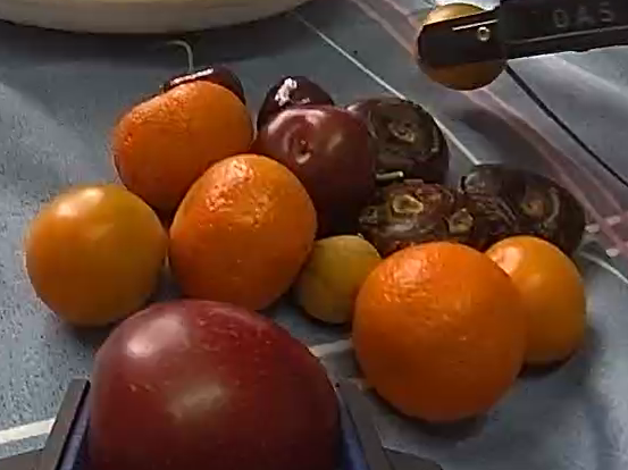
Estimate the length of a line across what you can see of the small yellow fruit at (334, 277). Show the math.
True size ≈ 2.6 cm
Endpoints: (314, 318), (356, 235)
Size in the image = √((356 − 314)² + (318 − 235)²) = 93 px
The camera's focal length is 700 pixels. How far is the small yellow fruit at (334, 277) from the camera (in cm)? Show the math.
Depth = focal length × true size ÷ size in the image = 700 × 2.6 ÷ 93 = 19.6 cm
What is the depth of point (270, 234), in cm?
17.6
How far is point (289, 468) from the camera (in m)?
0.095
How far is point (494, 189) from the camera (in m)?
0.219
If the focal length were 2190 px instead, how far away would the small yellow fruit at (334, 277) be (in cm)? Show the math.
Depth = focal length × true size ÷ size in the image = 2190 × 2.6 ÷ 93 = 61.2 cm
